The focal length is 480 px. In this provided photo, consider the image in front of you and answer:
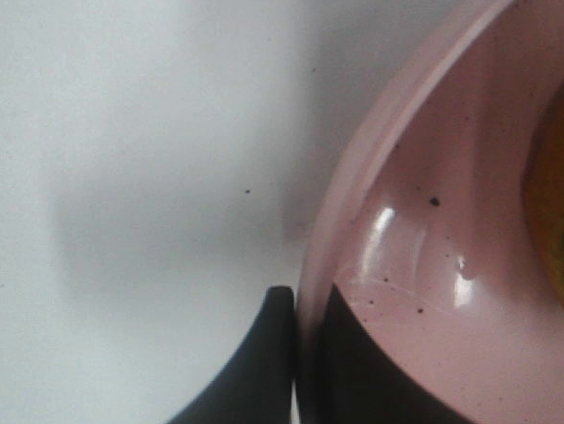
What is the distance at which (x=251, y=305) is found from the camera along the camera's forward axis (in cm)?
13.6

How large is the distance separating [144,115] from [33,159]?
0.094 ft

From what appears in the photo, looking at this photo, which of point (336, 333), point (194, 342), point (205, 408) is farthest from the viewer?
point (194, 342)

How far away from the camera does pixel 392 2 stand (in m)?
0.120

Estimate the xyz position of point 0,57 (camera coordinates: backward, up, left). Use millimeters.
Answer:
(-109, 35, 64)

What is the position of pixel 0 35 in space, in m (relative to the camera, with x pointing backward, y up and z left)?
(-0.108, 0.039, 0.063)

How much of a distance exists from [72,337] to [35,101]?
0.205 ft

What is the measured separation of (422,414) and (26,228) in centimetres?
10.3

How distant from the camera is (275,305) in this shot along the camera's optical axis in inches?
4.12

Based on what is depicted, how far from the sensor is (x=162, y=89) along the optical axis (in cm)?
11.7

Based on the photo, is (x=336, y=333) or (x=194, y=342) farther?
(x=194, y=342)

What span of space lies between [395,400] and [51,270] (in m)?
0.095

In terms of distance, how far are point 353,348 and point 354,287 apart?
0.116ft

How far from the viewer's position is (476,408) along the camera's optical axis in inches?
5.55

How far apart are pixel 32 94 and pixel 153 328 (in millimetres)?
68

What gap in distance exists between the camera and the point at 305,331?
102 millimetres

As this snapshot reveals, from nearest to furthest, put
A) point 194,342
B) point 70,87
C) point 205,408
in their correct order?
point 205,408 < point 70,87 < point 194,342

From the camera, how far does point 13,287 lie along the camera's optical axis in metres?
0.126

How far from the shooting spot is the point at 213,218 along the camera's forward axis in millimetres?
127

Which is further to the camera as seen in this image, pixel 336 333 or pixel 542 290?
pixel 542 290

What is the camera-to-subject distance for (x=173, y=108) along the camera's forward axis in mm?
118

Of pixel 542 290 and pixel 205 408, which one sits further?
pixel 542 290

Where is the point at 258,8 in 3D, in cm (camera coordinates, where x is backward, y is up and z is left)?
(-11.5, 4.9, 0.6)
